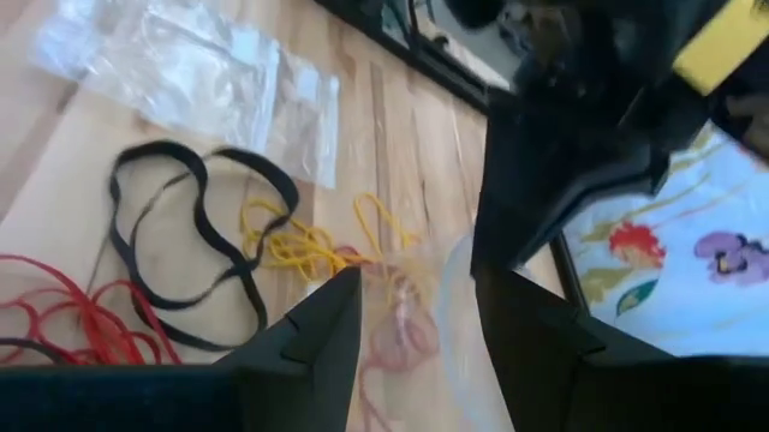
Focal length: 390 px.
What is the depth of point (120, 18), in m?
0.294
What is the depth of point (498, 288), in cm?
8.7
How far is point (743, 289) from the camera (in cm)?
99.1
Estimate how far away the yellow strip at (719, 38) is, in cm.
13.0
